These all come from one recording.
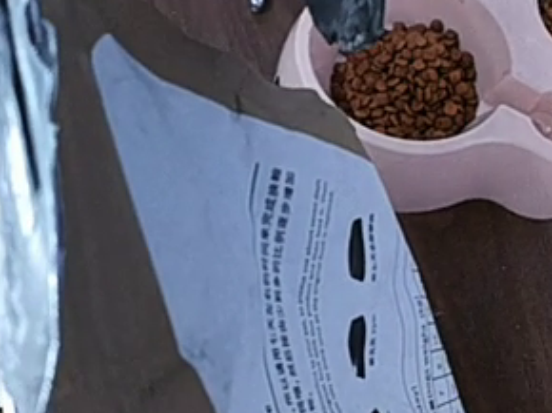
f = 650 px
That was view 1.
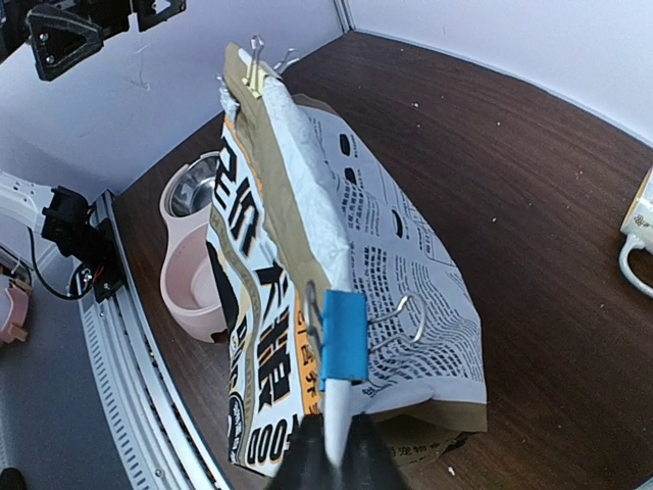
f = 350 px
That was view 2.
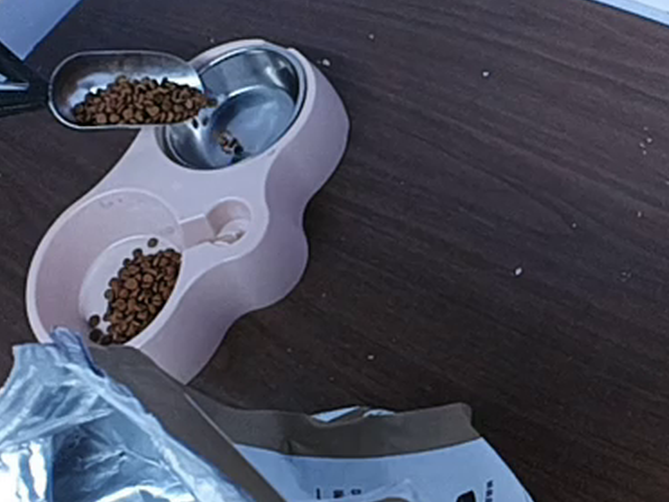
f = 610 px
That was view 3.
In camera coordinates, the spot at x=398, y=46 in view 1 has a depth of 15.2 inches.
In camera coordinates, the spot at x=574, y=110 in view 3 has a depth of 17.4 inches.
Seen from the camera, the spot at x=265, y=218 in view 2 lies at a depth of 6.3 inches.
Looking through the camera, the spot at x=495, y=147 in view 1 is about 13.6 inches away.
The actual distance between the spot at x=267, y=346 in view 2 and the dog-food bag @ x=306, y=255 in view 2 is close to 2.8 inches.
